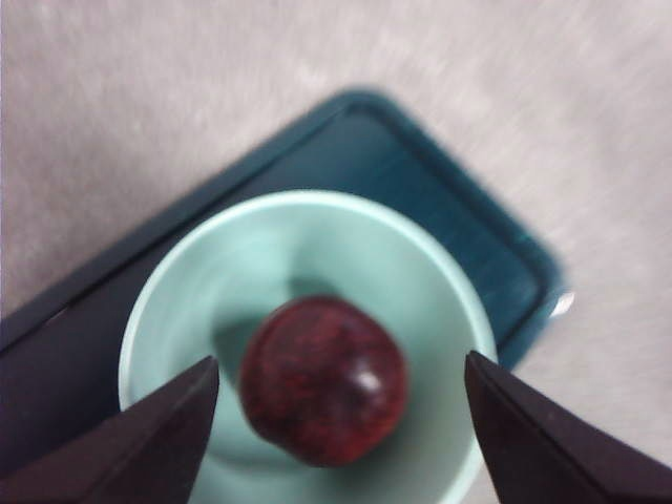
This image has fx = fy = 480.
the dark maroon plum near (323, 381) est. width (meters):
0.06
measured depth of the dark maroon plum near (323, 381) (meters):
0.15
